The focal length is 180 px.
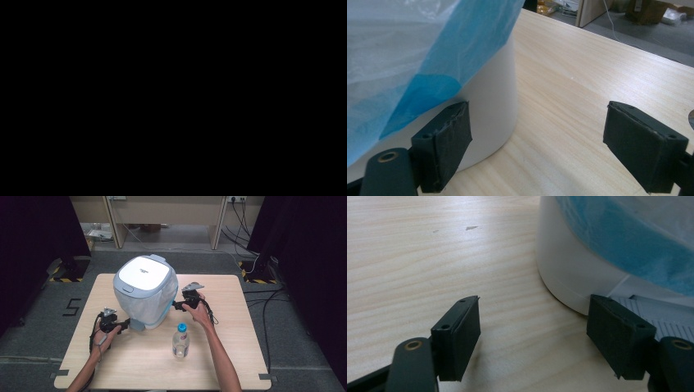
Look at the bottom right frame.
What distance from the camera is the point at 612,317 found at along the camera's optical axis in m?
0.077

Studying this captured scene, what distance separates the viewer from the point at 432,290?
131 mm

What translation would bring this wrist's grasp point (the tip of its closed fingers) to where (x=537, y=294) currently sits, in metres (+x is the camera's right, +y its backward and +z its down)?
(0.003, -0.027, -0.006)

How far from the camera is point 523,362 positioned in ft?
0.360

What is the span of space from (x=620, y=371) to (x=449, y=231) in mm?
171

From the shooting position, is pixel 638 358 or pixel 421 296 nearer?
pixel 638 358

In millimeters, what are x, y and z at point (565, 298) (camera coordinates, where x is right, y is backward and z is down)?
(34, -130, 4)

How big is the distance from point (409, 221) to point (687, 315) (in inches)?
8.74

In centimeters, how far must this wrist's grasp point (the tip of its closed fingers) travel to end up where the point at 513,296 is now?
2.8

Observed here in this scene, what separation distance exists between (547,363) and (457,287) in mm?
85

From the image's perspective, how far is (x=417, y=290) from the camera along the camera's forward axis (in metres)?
0.130

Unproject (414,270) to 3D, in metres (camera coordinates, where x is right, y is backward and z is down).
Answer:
(-0.083, -0.139, -0.018)

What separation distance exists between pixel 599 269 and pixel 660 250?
0.030 meters

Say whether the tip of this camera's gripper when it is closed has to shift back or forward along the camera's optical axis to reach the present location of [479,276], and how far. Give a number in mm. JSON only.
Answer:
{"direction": "forward", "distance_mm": 30}

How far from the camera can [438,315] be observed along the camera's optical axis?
121mm

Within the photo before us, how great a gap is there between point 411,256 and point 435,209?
6.9 cm

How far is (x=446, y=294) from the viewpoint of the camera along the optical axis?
5.13 inches

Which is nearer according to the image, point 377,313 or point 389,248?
point 377,313

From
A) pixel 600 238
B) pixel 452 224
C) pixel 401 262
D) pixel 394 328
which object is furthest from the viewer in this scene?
pixel 452 224

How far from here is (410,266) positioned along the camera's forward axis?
141 millimetres

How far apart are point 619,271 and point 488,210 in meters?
0.153

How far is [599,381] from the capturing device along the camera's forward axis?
0.109 metres

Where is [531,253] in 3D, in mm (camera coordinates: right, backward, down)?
(11, -164, -37)

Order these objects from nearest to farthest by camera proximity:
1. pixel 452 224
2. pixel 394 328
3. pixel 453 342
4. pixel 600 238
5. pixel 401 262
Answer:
pixel 453 342
pixel 600 238
pixel 394 328
pixel 401 262
pixel 452 224

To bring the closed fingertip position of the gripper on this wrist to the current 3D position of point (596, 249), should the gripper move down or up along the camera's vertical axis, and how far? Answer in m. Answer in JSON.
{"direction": "up", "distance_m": 0.030}

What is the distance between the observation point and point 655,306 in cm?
8.9

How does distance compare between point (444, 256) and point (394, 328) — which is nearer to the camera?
point (394, 328)
